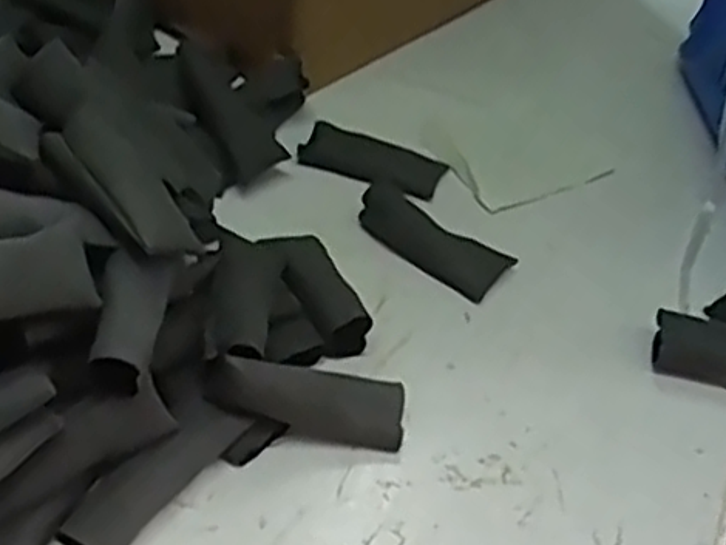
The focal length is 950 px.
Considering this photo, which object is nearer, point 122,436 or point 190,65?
point 122,436

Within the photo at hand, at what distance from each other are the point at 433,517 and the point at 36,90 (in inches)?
12.14

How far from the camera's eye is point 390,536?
0.475 metres

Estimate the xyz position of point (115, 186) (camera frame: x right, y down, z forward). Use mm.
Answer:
(-124, -43, 471)

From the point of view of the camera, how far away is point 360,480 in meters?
0.498

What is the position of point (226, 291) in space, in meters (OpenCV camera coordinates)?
(-0.077, 0.010, 0.530)

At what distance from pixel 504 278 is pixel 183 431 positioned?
0.786 ft

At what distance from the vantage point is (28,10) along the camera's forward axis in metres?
0.741

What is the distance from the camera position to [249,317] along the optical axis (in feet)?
1.708

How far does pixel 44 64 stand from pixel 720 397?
0.424m

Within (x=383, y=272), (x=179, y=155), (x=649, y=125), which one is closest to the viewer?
(x=179, y=155)

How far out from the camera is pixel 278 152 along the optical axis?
682 millimetres

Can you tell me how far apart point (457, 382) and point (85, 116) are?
0.836 ft

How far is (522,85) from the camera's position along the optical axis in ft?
2.698

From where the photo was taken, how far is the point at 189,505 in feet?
1.573

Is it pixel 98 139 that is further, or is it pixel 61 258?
pixel 98 139

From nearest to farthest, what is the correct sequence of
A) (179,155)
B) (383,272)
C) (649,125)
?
(179,155) → (383,272) → (649,125)

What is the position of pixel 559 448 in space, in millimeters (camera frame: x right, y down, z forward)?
(107, 96, 525)

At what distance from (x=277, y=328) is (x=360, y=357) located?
5.4 centimetres

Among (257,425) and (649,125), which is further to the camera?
(649,125)

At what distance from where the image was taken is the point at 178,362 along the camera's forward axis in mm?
514

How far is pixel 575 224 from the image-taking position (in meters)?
0.672

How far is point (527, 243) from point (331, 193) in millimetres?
143
